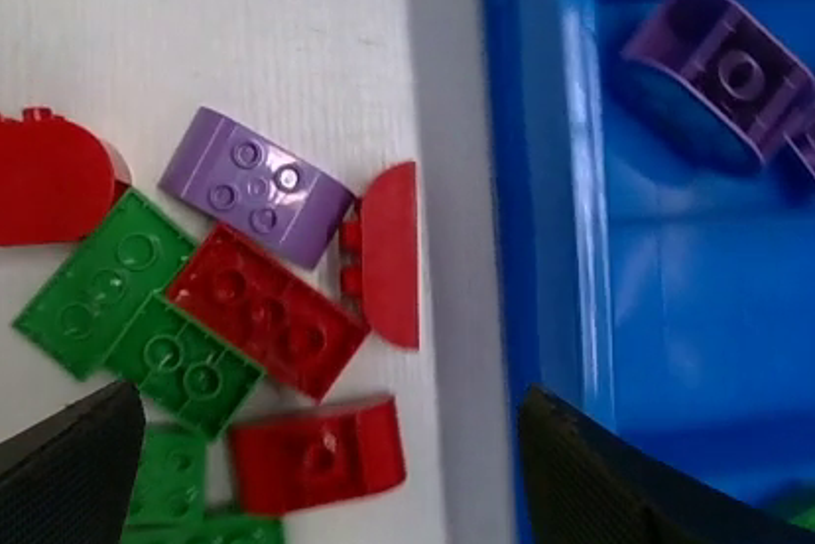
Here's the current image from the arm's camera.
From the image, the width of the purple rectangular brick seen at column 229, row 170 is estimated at 0.032 metres.
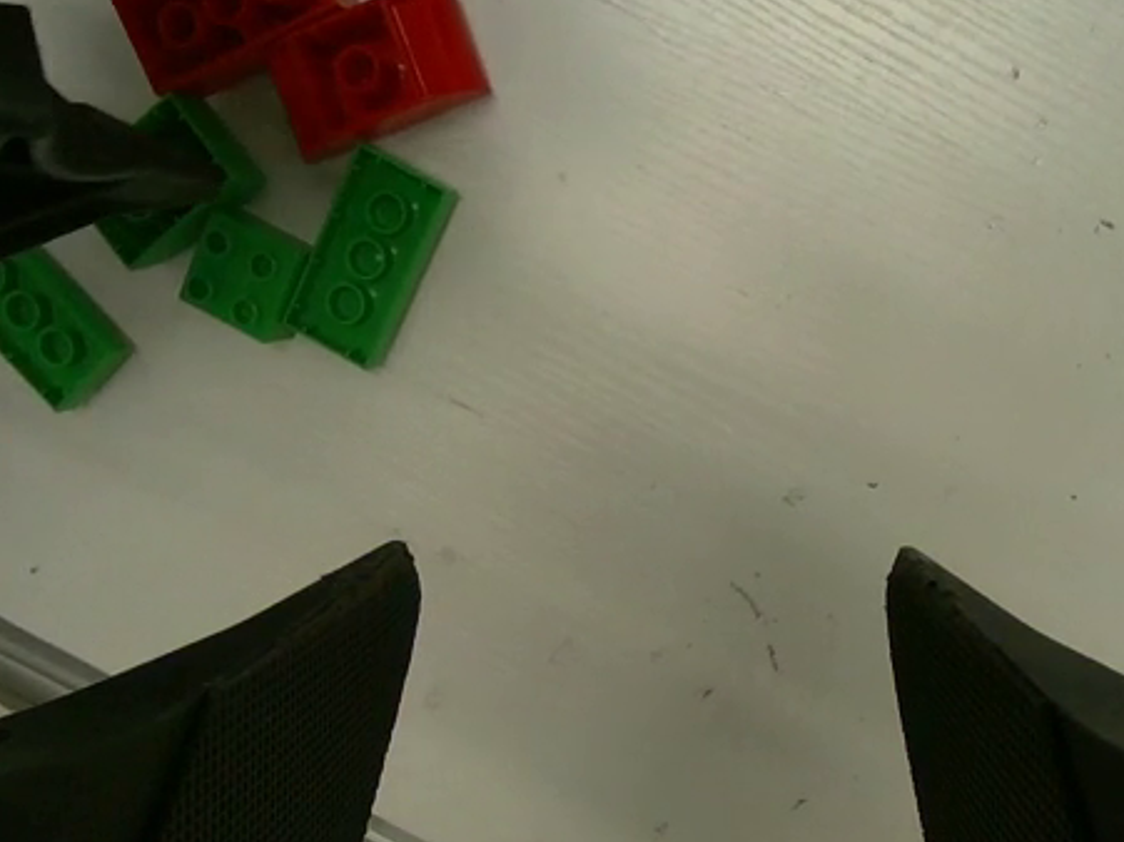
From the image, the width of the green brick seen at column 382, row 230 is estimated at 0.035 metres.
